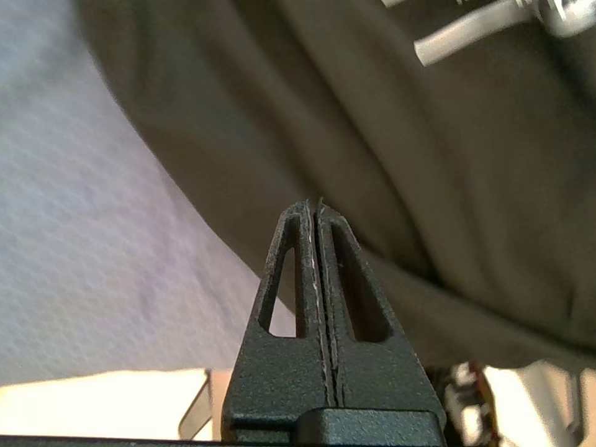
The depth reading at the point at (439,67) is 13.9 cm.
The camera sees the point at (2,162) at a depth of 15.9 cm.
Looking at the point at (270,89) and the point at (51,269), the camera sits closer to the point at (270,89).
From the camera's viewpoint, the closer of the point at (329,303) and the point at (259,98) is the point at (329,303).
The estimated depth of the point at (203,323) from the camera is 19.8 cm.
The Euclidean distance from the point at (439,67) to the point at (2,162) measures 17.3 cm.
